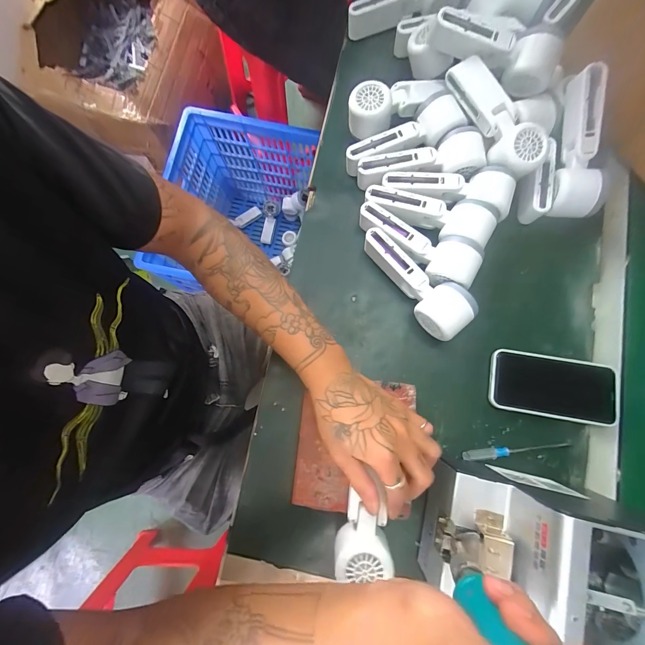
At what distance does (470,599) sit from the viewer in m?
0.21

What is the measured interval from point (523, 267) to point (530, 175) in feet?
0.38

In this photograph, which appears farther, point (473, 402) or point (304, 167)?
point (304, 167)

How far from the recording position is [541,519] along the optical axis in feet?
0.86

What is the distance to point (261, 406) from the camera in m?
0.40

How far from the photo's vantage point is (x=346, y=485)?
34.8cm

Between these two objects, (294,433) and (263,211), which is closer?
(294,433)

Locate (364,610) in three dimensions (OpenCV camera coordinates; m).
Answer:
(0.029, 0.200, 0.218)

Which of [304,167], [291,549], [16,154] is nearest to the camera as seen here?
[16,154]

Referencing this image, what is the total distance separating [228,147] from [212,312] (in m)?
0.67

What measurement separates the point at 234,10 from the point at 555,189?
0.74 metres

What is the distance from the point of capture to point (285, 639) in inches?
9.23

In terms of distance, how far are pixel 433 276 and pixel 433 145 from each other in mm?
179

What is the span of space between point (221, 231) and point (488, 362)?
360 mm

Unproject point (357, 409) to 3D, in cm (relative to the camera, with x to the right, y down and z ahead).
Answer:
(3.3, 8.4, 30.3)

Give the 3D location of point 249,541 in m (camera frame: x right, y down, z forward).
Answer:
(-0.089, 0.269, 0.386)

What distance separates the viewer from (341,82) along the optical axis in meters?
0.54

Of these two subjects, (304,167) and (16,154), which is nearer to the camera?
(16,154)

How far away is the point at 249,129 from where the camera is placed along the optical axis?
880mm

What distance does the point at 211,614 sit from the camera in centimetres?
27.0

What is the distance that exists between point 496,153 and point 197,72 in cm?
115.1

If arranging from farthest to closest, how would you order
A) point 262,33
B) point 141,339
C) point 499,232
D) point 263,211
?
point 263,211, point 262,33, point 499,232, point 141,339

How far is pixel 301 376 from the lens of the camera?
1.068 feet
